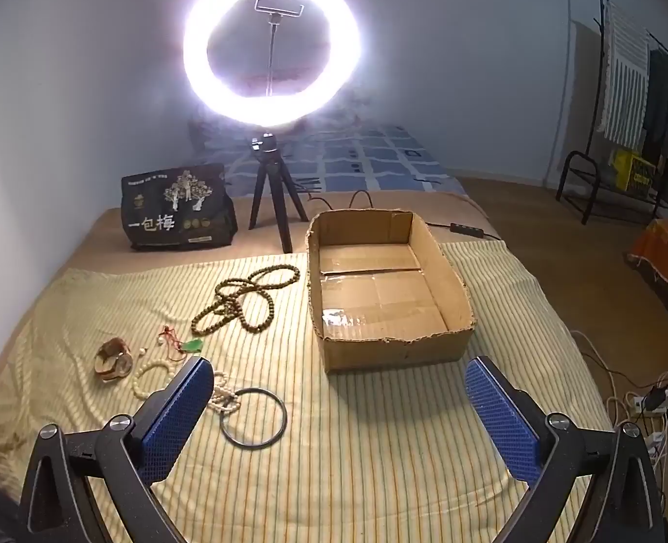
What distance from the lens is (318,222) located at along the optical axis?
471mm

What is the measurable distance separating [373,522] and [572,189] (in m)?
2.402

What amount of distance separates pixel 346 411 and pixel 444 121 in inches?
69.23

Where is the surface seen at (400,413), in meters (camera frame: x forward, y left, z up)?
(0.273, -0.066, -0.143)

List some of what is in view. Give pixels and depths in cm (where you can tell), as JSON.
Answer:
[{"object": "clothes rack", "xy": [637, 94]}, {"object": "tripod", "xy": [272, 50], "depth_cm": 35.0}, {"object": "pearl strand", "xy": [224, 393]}, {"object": "black printed bag", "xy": [177, 208], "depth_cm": 48.9}, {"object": "cream bead bracelet", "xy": [151, 378]}, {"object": "dark ring bangle", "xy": [254, 417]}]

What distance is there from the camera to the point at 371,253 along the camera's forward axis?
0.477 m

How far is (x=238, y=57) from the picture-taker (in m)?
0.343

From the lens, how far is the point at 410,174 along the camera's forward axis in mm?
840

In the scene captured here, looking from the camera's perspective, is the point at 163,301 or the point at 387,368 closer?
the point at 387,368

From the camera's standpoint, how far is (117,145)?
2.164 feet

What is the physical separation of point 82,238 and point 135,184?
29.0cm

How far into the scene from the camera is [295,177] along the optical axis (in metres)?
0.831

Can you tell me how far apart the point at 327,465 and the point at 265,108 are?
1.542ft

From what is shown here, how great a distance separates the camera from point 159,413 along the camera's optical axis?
69 mm

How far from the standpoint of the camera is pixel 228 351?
336mm

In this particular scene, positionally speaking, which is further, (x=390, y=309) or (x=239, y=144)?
(x=239, y=144)

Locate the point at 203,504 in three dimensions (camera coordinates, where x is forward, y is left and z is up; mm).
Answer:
(192, 120, -212)

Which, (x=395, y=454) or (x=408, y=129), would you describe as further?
(x=408, y=129)
